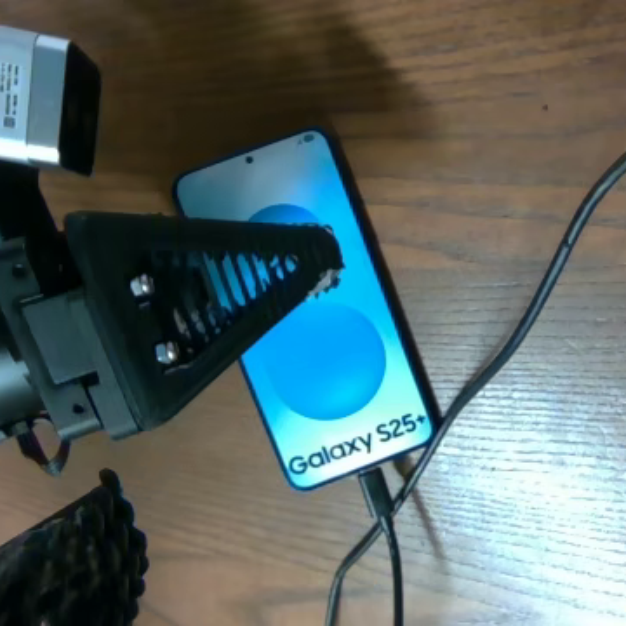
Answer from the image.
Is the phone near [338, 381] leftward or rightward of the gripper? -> left
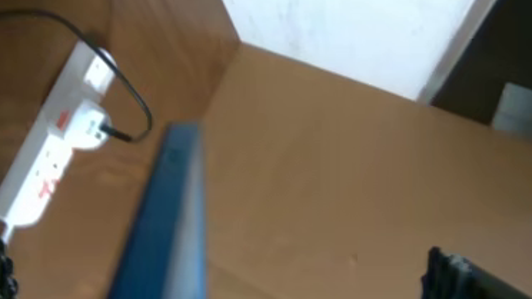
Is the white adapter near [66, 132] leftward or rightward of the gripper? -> left
